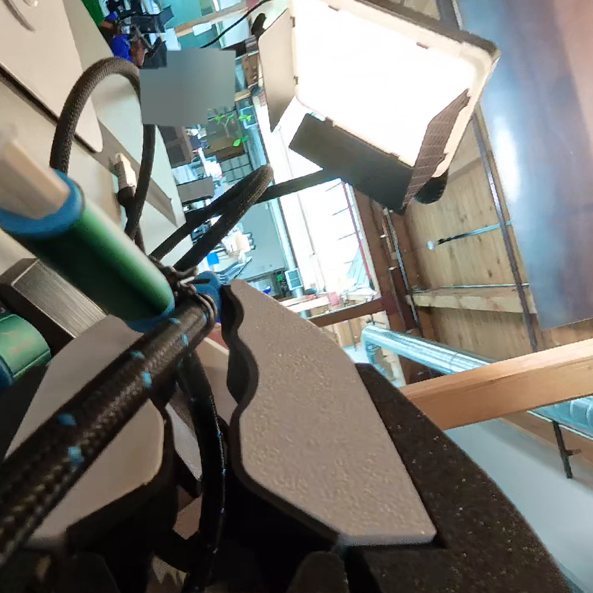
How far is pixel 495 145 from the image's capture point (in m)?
2.34

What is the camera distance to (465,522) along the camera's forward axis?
0.228 ft

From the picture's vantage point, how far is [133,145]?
48.4 centimetres

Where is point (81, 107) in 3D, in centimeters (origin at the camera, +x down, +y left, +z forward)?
(-7.9, 9.2, 18.3)

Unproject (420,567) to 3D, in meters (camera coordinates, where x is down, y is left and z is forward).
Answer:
(0.036, -0.015, 0.062)

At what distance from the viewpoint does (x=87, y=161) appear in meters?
0.29

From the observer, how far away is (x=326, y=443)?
0.08 metres

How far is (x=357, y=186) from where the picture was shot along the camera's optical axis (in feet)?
2.64

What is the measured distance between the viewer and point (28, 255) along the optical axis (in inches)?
6.62

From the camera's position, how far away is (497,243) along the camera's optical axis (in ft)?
15.57

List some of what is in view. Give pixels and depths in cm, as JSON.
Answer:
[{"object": "green plug", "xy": [90, 243], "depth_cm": 6.0}]
